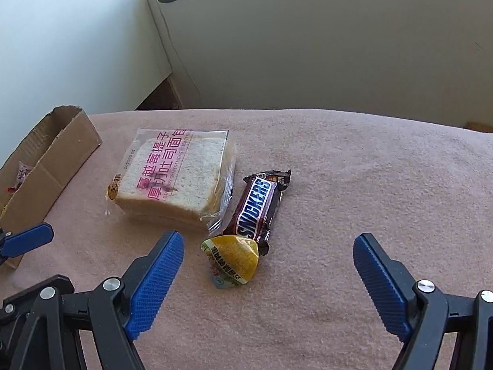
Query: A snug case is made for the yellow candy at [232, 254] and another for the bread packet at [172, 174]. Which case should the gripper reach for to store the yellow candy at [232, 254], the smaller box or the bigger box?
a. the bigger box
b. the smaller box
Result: b. the smaller box
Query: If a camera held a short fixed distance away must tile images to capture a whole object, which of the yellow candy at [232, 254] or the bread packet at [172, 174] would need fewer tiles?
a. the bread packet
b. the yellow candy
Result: b. the yellow candy
